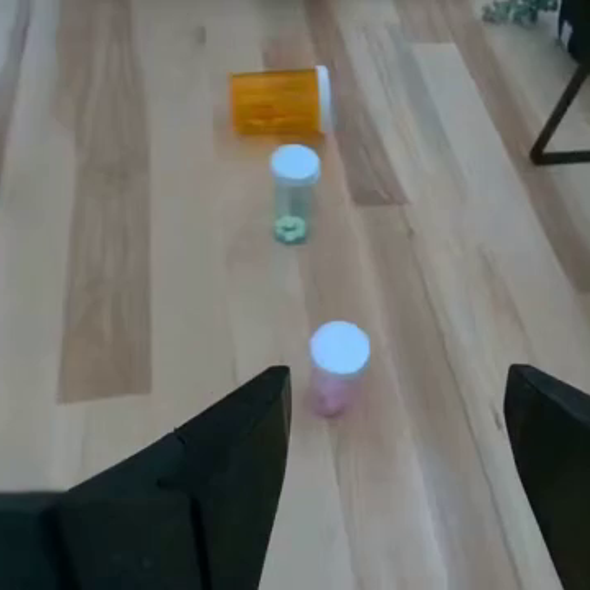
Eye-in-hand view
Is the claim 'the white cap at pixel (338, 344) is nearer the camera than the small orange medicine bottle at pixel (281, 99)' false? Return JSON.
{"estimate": "no"}
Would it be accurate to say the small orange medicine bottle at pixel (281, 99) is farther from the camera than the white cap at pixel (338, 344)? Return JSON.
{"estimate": "yes"}
